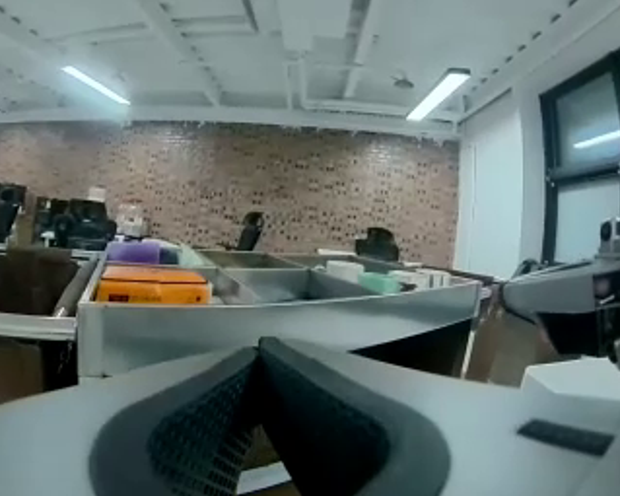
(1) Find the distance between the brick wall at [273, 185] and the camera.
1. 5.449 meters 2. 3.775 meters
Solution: 2. 3.775 meters
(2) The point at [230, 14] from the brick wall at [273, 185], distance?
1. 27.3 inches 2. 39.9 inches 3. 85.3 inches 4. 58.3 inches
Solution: 3. 85.3 inches
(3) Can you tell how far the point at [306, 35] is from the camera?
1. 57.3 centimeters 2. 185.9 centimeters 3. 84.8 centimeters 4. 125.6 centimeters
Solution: 2. 185.9 centimeters
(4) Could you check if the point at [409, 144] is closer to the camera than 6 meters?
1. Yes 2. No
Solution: 1. Yes
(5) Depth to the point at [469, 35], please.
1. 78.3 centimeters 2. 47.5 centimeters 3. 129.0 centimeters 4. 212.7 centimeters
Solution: 4. 212.7 centimeters
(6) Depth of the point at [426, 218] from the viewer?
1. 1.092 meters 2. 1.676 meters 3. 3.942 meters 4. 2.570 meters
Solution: 3. 3.942 meters
